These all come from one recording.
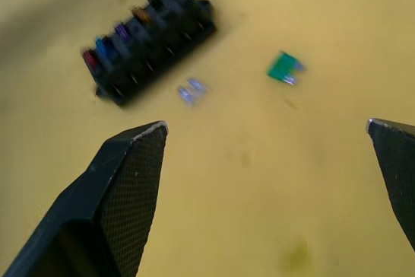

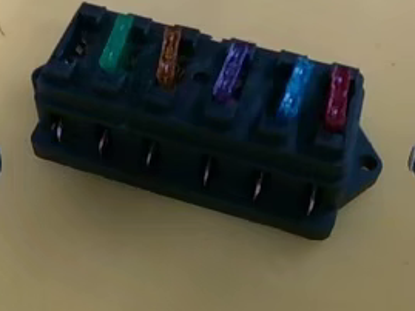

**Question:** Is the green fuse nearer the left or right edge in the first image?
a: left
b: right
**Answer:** b: right

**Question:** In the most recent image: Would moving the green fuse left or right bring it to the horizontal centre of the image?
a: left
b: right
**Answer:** b: right

